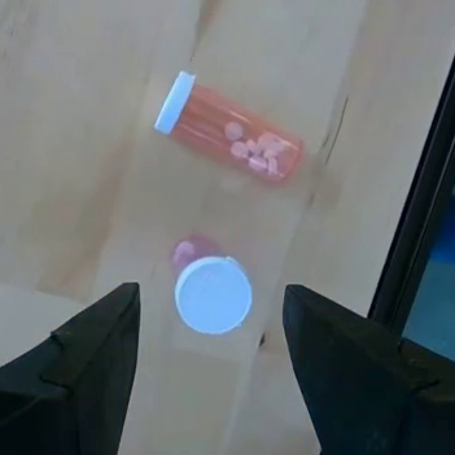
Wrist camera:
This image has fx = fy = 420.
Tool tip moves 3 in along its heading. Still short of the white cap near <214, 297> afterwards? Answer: No
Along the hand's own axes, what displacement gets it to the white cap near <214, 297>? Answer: Right 0.1 in, down 0.8 in and forward 1.6 in
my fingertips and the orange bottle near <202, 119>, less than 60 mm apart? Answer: No
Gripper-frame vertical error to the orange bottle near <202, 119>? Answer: Up 1.5 in
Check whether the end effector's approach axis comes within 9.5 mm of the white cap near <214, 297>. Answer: No
